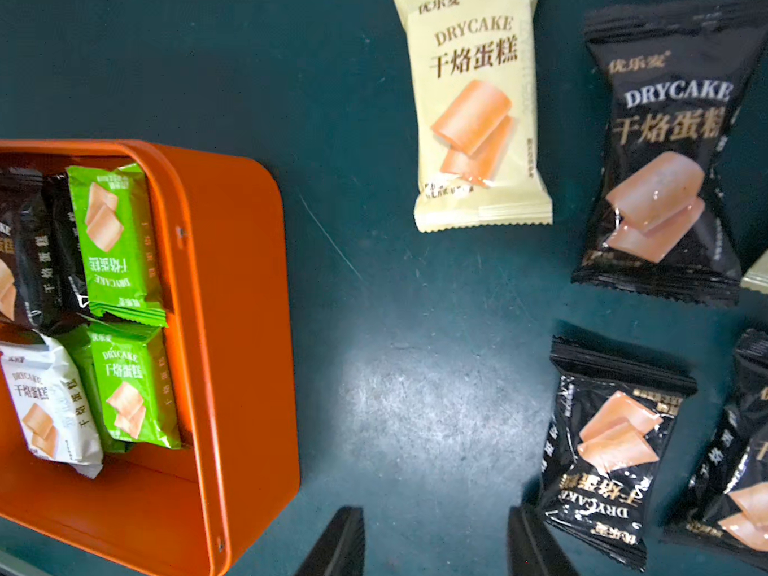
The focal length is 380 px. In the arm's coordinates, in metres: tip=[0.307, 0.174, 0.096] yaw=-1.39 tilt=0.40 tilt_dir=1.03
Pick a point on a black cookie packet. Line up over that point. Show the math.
Black cookie packet: pixel (619, 398)
Spot straight below the gripper: (490, 397)
Error right in the picture ≈ 0.051 m
Error up in the picture ≈ 0.012 m
Picture right, in the arm's axes = (cos(yaw), sin(yaw)) = (cos(-1.39), sin(-1.39)) = (0.180, -0.984)
Picture up, in the arm's axes = (-sin(yaw), cos(yaw)) = (0.984, 0.180)
Move = error right × picture right + error up × picture up = 0.051 × (0.180, -0.984) + 0.012 × (0.984, 0.180) = (0.021, -0.048) m
New position = tip + move = (0.307, 0.174) + (0.021, -0.048) = (0.328, 0.126) m
Distance to move = √(0.021² + (-0.048)²) = 0.052 m
Lined up before moving (within 0.02 m)? 0.052 ≥ 0.02, so no
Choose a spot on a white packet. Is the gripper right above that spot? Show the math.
White packet: pixel (39, 370)
Spot straight below the gripper: (490, 397)
Error right in the picture ≈ -0.247 m
Error up in the picture ≈ -0.003 m
Picture right, in the arm's axes = (cos(yaw), sin(yaw)) = (cos(-1.39), sin(-1.39)) = (0.180, -0.984)
Picture up, in the arm's axes = (-sin(yaw), cos(yaw)) = (0.984, 0.180)
Move = error right × picture right + error up × picture up = -0.247 × (0.180, -0.984) + (-0.003) × (0.984, 0.180) = (-0.047, 0.243) m
New position = tip + move = (0.307, 0.174) + (-0.047, 0.243) = (0.260, 0.417) m
Distance to move = √((-0.047)² + 0.243²) = 0.248 m
Lined up (within 0.02 m)? 0.248 ≥ 0.02, so no
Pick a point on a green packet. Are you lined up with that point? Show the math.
Green packet: pixel (111, 205)
Spot straight below the gripper: (490, 397)
Error right in the picture ≈ -0.183 m
Error up in the picture ≈ 0.081 m
Picture right, in the arm's axes = (cos(yaw), sin(yaw)) = (cos(-1.39), sin(-1.39)) = (0.180, -0.984)
Picture up, in the arm's axes = (-sin(yaw), cos(yaw)) = (0.984, 0.180)
Move = error right × picture right + error up × picture up = -0.183 × (0.180, -0.984) + 0.081 × (0.984, 0.180) = (0.047, 0.195) m
New position = tip + move = (0.307, 0.174) + (0.047, 0.195) = (0.354, 0.369) m
Distance to move = √(0.047² + 0.195²) = 0.201 m
Lined up (within 0.02 m)? 0.201 ≥ 0.02, so no
